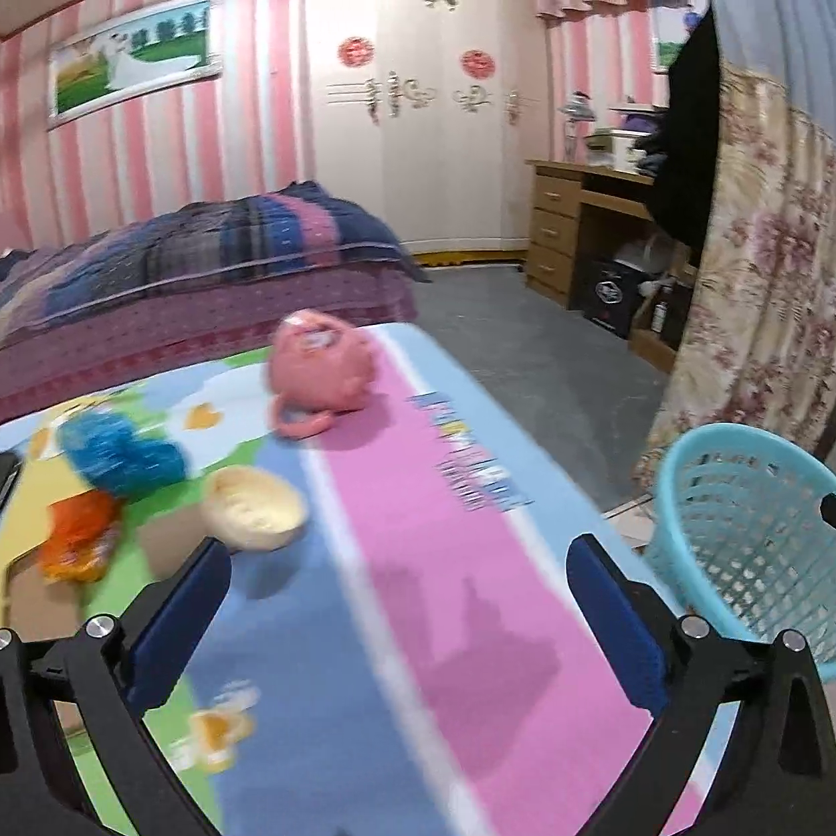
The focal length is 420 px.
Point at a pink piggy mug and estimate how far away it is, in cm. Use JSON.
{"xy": [323, 372], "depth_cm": 30.3}
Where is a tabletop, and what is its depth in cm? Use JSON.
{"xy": [463, 602], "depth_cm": 20.2}
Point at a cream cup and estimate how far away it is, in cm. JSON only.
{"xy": [254, 507], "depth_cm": 23.2}
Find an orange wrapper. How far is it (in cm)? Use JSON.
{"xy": [79, 536], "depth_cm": 20.7}
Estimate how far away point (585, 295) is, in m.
1.782
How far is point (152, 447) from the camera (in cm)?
25.8
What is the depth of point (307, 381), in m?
0.306
